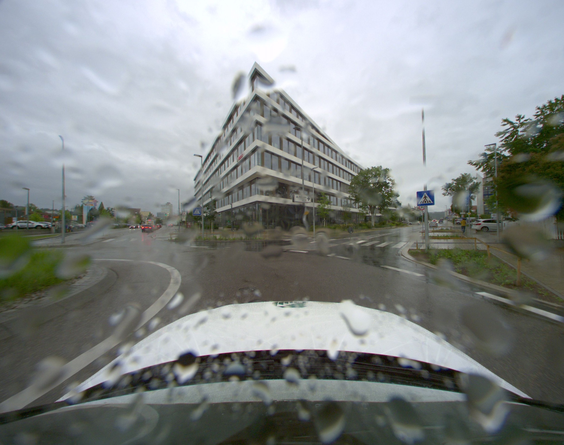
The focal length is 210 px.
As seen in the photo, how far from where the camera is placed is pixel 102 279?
16.8 feet

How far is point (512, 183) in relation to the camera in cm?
1133

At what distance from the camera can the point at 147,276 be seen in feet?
19.5

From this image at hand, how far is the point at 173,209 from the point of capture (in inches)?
769

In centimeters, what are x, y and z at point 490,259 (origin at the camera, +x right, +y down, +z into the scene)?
(766, 140, 792)

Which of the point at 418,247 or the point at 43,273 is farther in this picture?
the point at 418,247

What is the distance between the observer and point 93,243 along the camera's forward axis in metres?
17.8

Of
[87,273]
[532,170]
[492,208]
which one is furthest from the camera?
[492,208]

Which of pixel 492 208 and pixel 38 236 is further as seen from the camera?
pixel 38 236

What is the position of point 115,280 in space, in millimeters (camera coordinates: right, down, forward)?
(-4482, 1536, 5552)

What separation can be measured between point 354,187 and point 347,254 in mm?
41103

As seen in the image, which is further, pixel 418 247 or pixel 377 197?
pixel 377 197

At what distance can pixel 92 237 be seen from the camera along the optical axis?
22627mm

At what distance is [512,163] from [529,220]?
15.8ft

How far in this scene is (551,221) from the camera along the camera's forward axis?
1054 cm

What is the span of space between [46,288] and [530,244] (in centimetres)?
1952

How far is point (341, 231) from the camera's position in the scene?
28.6 meters

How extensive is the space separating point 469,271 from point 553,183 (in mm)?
8378

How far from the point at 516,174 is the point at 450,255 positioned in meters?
6.95

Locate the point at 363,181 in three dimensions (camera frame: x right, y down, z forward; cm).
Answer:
(1680, -844, 4573)

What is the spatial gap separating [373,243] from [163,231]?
18.0 meters

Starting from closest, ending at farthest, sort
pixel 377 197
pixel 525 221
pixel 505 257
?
pixel 505 257 → pixel 525 221 → pixel 377 197

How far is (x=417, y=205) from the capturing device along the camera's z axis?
10.7 meters
